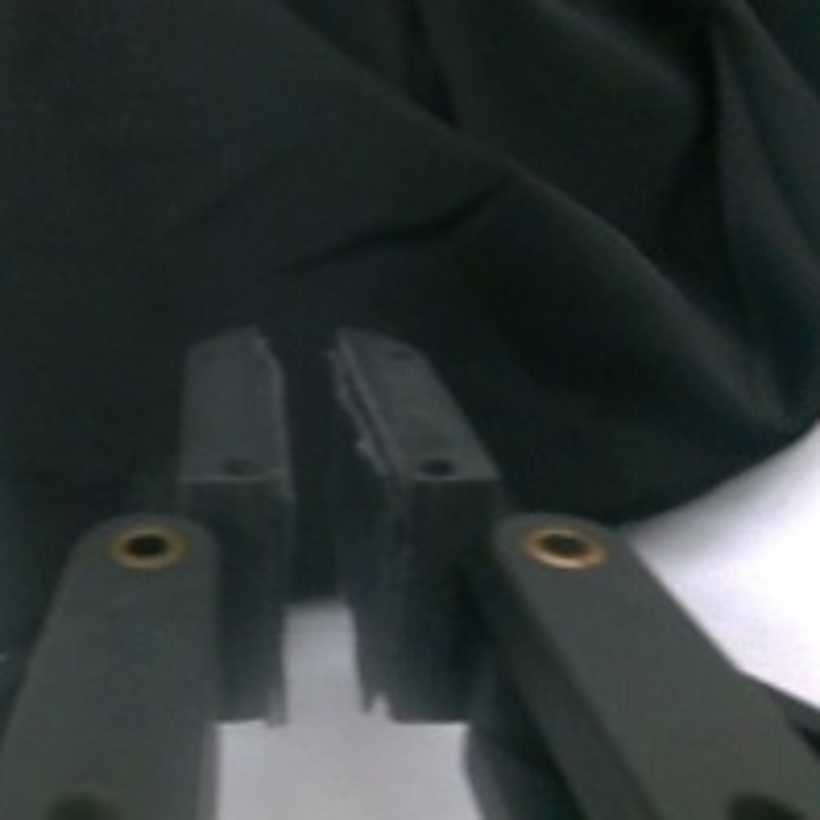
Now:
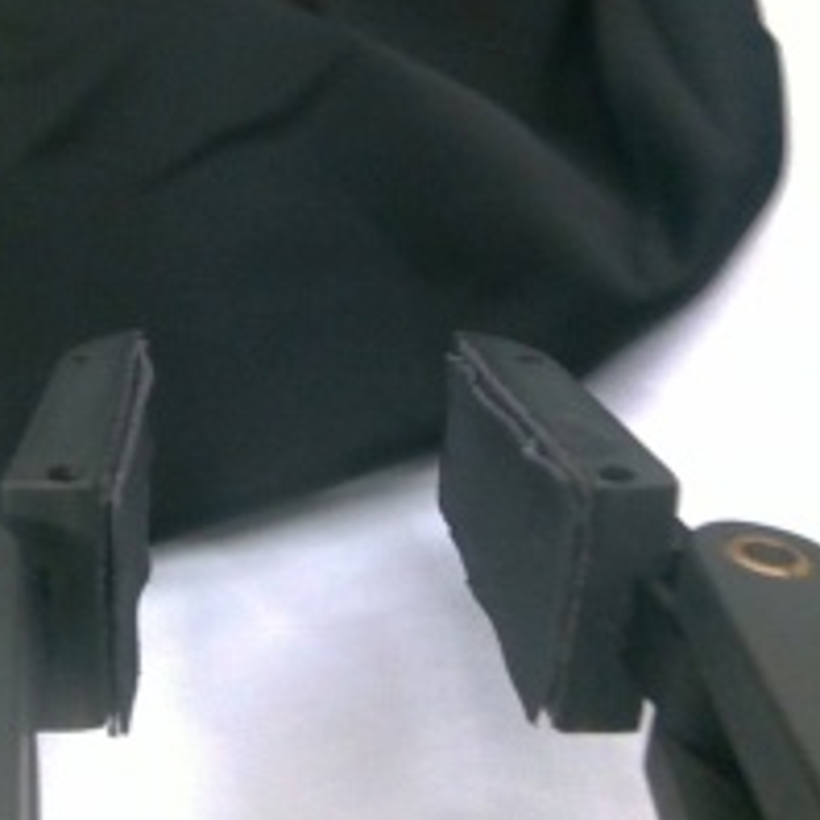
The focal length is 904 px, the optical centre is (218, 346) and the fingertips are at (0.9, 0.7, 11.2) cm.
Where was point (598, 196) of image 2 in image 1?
[713, 331]
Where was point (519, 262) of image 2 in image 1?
[636, 386]
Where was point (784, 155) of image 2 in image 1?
out of view
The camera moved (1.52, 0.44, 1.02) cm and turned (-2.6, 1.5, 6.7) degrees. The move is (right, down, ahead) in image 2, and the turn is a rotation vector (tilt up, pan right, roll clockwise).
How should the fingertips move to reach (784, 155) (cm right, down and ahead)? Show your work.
In image 1: out of view, so can't triangulate
Estimated depth ~ 14.0 cm
Right of the camera = (x - centre x) * depth / focal length = (784 - 218) * 14.0 / 904 = 8.8 cm
Down from the camera = (y - centre y) * depth / focal length = (155 - 346) * 14.0 / 904 = -3.0 cm
From the fingertips = (right, down, depth) - fingertips = (8.8, -3.0, 14.0) - (0.9, 0.7, 11.2) = (7.9, -3.7, 2.8) cm
Between the fingers? no
